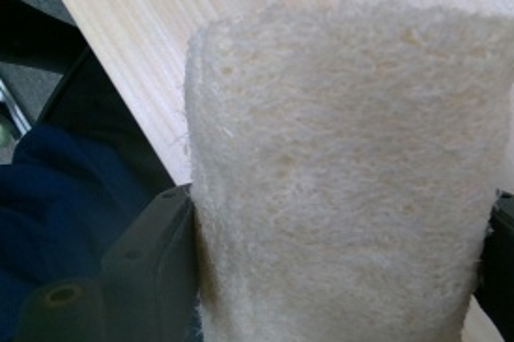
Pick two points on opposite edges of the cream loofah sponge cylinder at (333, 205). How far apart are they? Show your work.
Actual size ≈ 5.4 cm
Edges: (197, 205), (490, 205)
Size in the image = 490 − 197 = 293 px
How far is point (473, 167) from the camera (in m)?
0.07
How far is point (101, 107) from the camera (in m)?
0.31
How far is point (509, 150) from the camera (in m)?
0.13
